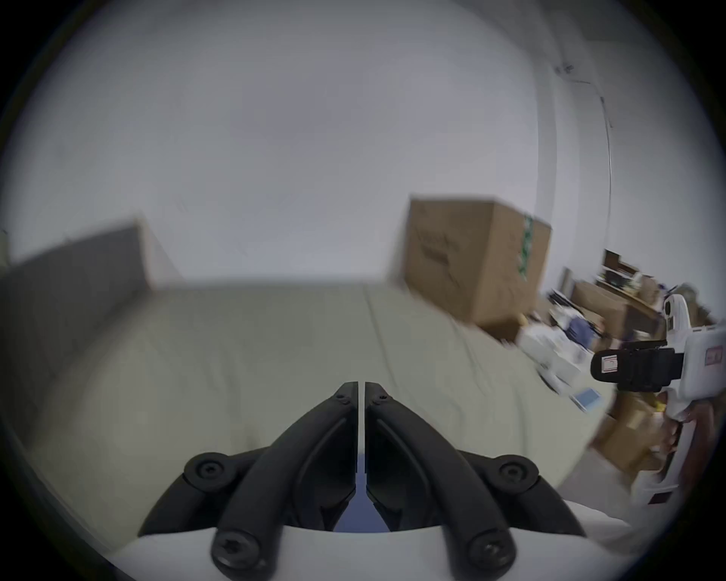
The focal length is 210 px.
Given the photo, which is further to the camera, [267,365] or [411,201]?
[411,201]

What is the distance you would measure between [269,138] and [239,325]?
877 millimetres

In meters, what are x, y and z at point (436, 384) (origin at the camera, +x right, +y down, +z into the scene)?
(0.179, 0.226, 0.473)

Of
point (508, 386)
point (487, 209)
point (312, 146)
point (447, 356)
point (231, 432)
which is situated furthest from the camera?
point (312, 146)

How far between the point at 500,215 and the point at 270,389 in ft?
2.92

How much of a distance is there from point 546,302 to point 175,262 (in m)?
2.26

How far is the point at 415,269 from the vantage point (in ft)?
3.87

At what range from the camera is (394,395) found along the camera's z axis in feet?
1.42

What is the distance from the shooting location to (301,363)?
49.6 cm

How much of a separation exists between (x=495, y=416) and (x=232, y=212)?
1266 mm

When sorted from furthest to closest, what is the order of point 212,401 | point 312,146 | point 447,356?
point 312,146, point 447,356, point 212,401

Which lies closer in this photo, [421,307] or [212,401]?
[212,401]

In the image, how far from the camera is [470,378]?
0.49 m

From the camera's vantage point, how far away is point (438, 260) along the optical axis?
977mm

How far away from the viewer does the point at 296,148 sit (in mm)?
870

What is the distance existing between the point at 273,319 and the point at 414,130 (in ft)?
4.04

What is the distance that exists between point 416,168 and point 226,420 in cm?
137.4

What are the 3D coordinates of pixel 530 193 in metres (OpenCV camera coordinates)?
(1.591, -0.936, 1.494)

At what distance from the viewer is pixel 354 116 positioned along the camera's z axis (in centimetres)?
88.1

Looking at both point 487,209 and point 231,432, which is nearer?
point 231,432

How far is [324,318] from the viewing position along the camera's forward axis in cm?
72.2

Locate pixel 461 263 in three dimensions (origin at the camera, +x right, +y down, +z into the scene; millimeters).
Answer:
(408, -117, 835)

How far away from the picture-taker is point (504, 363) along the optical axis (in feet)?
1.83
